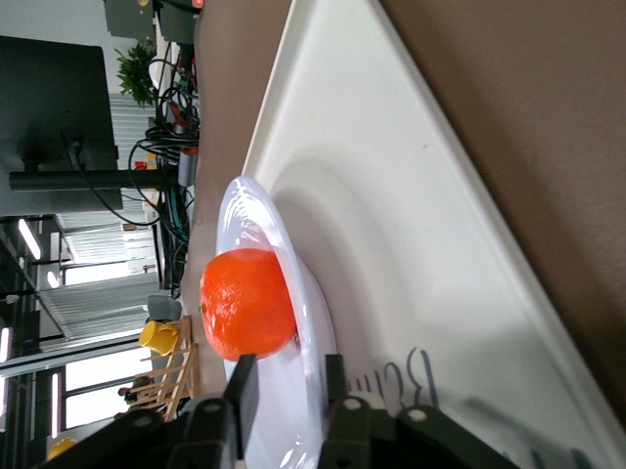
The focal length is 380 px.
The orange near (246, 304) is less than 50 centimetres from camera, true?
yes
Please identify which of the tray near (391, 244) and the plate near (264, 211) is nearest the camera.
the tray
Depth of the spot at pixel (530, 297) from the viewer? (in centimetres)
9.9 centimetres
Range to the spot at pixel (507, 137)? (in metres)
0.109 metres
